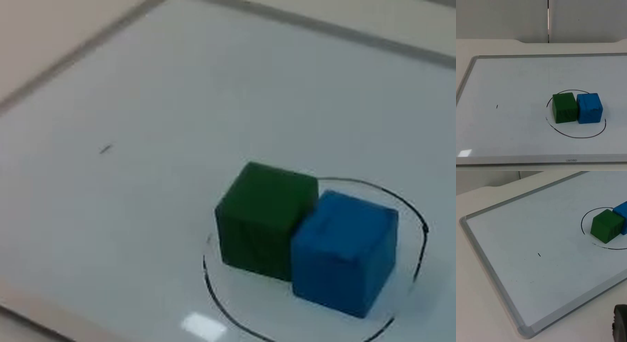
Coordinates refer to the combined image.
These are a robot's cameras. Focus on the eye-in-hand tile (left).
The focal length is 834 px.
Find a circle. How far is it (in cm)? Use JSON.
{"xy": [288, 338], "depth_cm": 49.0}
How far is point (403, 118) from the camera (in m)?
0.64
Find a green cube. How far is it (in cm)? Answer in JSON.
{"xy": [267, 217], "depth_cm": 48.8}
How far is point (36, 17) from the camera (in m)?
0.77
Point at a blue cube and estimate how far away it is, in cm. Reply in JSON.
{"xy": [345, 250], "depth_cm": 46.7}
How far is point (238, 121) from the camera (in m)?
0.64
